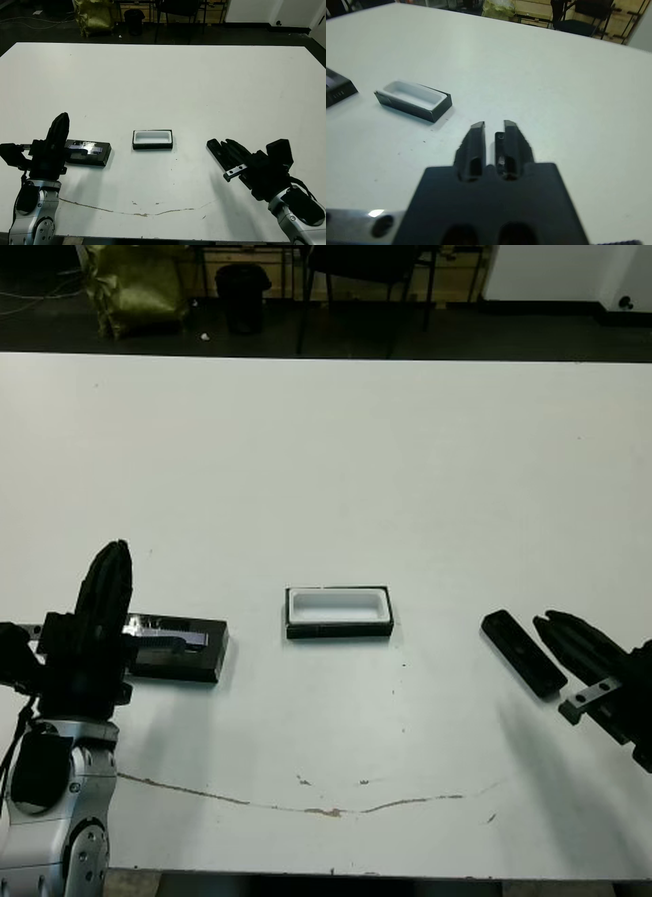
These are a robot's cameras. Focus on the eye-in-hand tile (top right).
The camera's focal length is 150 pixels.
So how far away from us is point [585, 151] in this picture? It's 20.9 cm away.
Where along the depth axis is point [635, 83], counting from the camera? About 34.1 cm from the camera.
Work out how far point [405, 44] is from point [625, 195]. They're about 55.6 cm apart.
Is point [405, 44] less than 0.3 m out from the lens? No
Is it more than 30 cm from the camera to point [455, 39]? Yes
